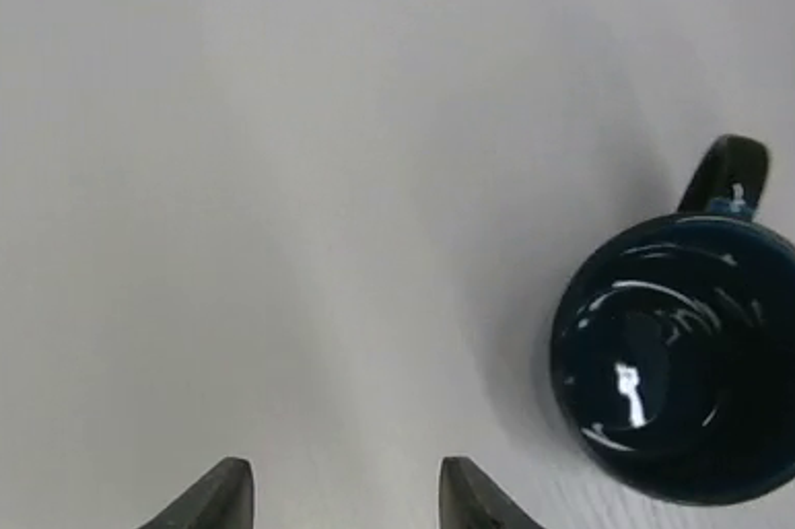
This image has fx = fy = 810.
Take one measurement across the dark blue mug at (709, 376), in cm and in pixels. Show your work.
Real span: about 8.9 cm
Edge pixels: (637, 224), (764, 492)
Span in pixels = sqrt((764 - 637)^2 + (492 - 224)^2) = 297 px
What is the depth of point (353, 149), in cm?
34.3
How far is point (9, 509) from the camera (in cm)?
34.8
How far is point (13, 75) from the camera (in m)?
0.360
